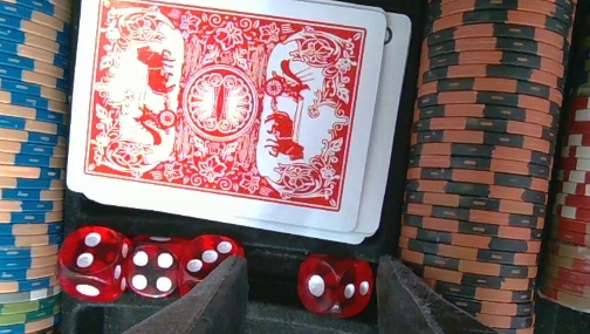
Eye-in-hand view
**Question:** What's the length of the vector from the spot at pixel (413,107) to the spot at pixel (205,321) (cm)? Round it.
**Answer:** 9 centimetres

**Question:** I'd like to know which is nearer the camera: the spot at pixel (516,256) or the spot at pixel (223,319).
**Answer:** the spot at pixel (223,319)

**Question:** For this photo, is the spot at pixel (349,236) or the spot at pixel (205,321) closer to the camera?
**Answer:** the spot at pixel (205,321)

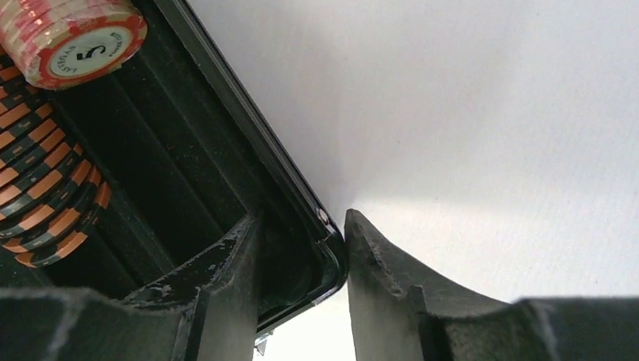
**Question:** What's the length of the vector from the spot at pixel (257,52) to the spot at pixel (154,229) (cm)? Round it.
**Answer:** 7 centimetres

**Question:** I'd like to know which is nearer the camera: the spot at pixel (616,147) or the spot at pixel (353,218).
**Answer:** the spot at pixel (353,218)

**Question:** For this photo, is the spot at pixel (296,248) or the spot at pixel (293,159) closer to the camera?
**Answer:** the spot at pixel (296,248)

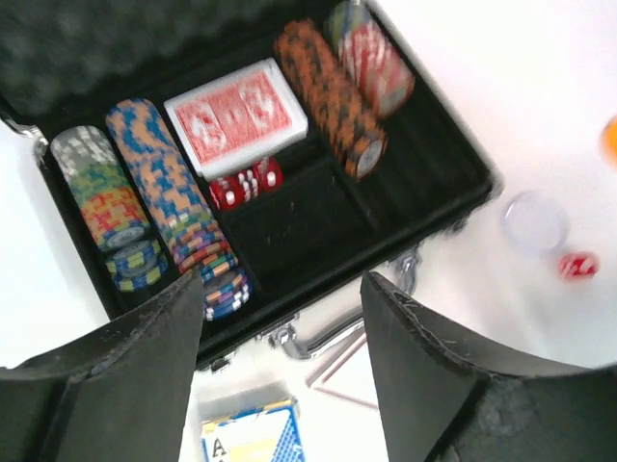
**Question:** What's the length of the vector from the spot at pixel (155,193) to the spot at pixel (318,288) (cm)? Round it.
**Answer:** 13 centimetres

**Question:** I'd like to know which is nearer the camera: the spot at pixel (64,126) or the spot at pixel (464,225).
**Answer:** the spot at pixel (64,126)

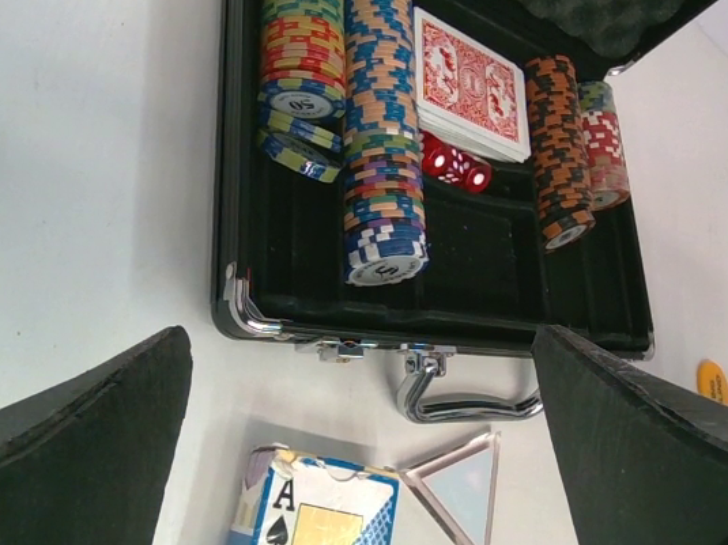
**Question:** What's the length of the vector from the spot at pixel (31,341) to the spot at pixel (49,214) (cm)? Round it.
**Answer:** 5 centimetres

**Question:** I'd like to know which is nearer the camera: the spot at pixel (332,367) or the spot at pixel (558,397).
**Answer:** the spot at pixel (558,397)

